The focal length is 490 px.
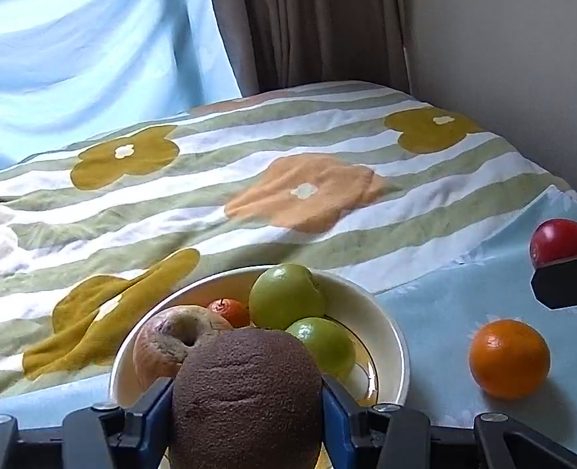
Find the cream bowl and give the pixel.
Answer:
[386, 331]

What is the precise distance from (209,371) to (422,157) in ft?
3.001

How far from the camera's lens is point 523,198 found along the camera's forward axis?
2.500ft

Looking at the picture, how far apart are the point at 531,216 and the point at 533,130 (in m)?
0.707

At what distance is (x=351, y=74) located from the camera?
1.521 m

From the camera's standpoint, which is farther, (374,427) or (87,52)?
(87,52)

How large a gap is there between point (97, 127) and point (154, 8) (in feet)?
1.397

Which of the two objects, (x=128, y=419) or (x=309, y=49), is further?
(x=309, y=49)

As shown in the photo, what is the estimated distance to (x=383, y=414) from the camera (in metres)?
0.103

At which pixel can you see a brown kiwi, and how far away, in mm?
(246, 423), 113 mm

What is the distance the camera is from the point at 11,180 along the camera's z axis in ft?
3.447

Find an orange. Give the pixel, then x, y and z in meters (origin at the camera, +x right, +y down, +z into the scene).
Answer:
[510,359], at (0.144, 0.076, 0.285)

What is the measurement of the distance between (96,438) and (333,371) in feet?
0.725

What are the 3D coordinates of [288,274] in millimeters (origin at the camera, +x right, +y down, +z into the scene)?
(0, 29, 350)

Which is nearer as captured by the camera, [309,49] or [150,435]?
[150,435]

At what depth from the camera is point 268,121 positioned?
1164 mm

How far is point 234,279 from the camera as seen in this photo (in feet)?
1.267

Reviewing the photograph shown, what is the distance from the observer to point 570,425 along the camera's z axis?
0.276 metres

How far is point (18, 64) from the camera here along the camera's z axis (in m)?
1.304

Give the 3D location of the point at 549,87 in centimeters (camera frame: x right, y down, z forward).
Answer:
(58.6, -33.7, 95.7)
